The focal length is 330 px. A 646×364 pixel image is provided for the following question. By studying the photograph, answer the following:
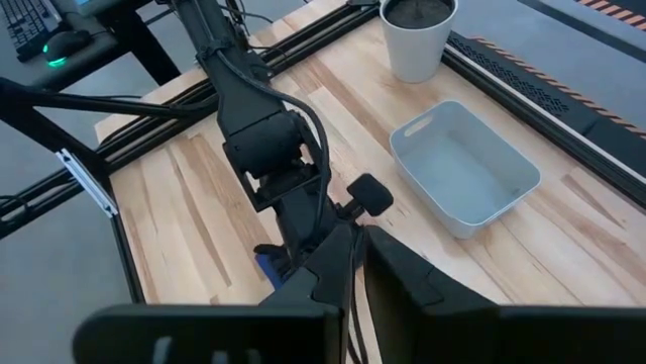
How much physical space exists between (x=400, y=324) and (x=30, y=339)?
5.318ft

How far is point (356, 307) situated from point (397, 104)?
0.401m

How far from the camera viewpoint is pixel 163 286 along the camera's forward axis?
0.562 meters

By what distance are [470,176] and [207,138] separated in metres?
0.537

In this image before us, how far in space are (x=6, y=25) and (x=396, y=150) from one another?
4.046 ft

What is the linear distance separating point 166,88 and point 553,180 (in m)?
0.863

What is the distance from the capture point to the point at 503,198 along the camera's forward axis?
20.68 inches

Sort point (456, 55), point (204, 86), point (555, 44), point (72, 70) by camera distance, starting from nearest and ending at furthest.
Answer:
1. point (456, 55)
2. point (204, 86)
3. point (72, 70)
4. point (555, 44)

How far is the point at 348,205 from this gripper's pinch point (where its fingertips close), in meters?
0.328

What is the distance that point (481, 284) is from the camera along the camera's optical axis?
47.1 centimetres

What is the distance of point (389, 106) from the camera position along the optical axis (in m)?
0.670

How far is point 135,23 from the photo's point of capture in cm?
87.1

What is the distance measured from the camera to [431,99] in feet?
2.159

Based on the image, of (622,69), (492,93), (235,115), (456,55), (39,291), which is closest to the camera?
(235,115)

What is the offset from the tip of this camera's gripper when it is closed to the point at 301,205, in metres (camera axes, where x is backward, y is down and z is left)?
(-0.198, 0.001, 0.036)

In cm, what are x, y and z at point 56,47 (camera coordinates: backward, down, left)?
(-86.0, -36.2, 71.7)

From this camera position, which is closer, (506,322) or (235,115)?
(506,322)

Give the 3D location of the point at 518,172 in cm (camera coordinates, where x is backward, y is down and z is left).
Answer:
(-49.6, -1.9, -28.6)

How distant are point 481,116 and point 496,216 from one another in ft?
0.763

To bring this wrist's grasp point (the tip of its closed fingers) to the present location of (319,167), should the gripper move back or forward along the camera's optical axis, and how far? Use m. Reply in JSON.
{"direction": "forward", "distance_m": 0.216}

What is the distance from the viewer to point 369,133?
0.644m

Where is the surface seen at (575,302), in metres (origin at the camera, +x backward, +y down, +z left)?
(-0.436, 0.157, -0.330)

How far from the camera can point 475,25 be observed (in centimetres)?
188.2

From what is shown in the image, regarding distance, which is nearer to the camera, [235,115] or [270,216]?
[235,115]

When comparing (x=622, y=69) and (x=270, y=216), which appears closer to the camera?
(x=270, y=216)

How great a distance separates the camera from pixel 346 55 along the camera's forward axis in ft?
2.537

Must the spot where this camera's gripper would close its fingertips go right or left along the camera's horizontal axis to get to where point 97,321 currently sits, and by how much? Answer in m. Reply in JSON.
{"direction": "left", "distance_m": 0.035}
